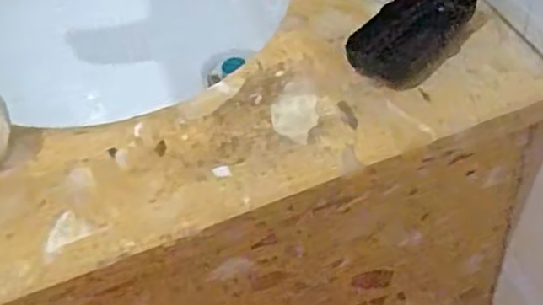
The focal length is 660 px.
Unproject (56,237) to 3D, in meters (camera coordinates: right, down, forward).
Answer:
(-0.129, 0.051, 0.420)

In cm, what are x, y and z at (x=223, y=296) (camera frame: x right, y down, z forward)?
(-3.5, 11.0, 51.8)

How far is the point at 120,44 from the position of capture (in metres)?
0.778

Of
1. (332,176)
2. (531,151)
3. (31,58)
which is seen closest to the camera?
(332,176)

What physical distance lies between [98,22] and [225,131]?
389mm

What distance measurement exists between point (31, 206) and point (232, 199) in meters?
0.128

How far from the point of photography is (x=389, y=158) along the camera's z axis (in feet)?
1.415

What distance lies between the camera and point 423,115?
1.457ft

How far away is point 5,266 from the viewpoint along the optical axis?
411 mm

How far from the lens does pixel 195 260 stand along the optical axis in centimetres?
45.5

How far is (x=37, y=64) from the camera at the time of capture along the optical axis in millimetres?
771

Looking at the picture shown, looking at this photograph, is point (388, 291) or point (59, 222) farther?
point (388, 291)

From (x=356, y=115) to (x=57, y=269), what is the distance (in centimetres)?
21.0

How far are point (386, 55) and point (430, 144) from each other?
8.3 centimetres

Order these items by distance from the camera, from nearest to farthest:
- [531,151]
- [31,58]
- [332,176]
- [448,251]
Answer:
[332,176] → [531,151] → [448,251] → [31,58]

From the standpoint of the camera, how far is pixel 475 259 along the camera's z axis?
0.640 metres

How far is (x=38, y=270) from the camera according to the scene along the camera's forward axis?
0.406 meters

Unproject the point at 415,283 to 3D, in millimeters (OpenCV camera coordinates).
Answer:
(137, 125, 626)

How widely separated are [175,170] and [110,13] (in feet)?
1.311

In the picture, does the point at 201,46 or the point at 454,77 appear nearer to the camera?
the point at 454,77

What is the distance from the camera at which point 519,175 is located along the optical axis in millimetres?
550

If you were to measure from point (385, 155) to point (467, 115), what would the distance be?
66mm

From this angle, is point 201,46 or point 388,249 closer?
point 388,249
